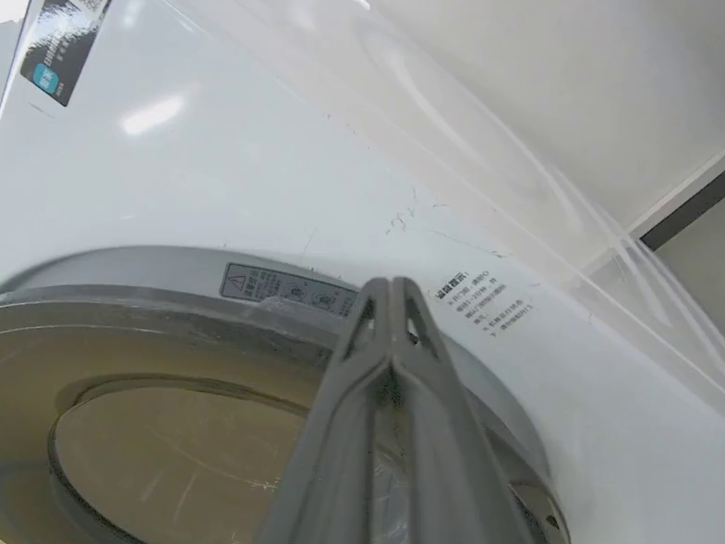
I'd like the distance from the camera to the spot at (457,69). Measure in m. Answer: 0.642 m
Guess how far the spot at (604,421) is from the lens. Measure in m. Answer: 0.285 m
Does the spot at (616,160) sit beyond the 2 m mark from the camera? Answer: No
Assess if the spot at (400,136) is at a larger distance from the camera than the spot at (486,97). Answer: No
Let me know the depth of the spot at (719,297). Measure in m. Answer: 0.621 m
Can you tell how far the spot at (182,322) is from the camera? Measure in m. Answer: 0.216 m
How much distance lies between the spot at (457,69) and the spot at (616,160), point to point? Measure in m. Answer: 0.287 m
